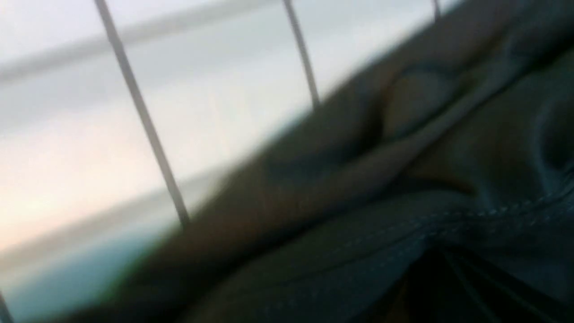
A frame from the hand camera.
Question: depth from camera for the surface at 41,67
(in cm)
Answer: 13.7

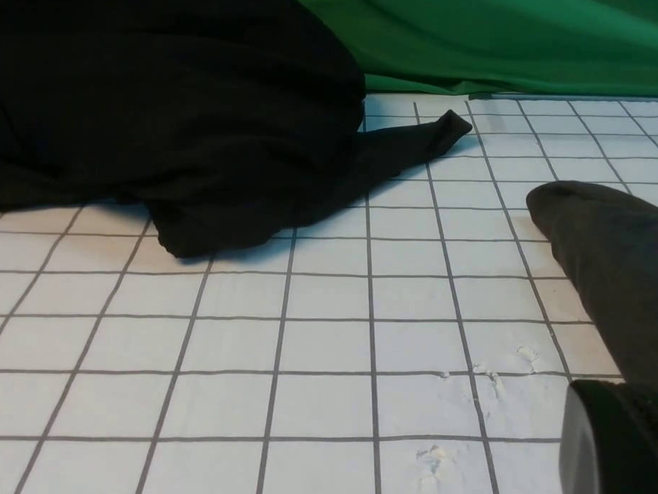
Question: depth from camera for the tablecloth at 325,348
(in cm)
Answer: 34.5

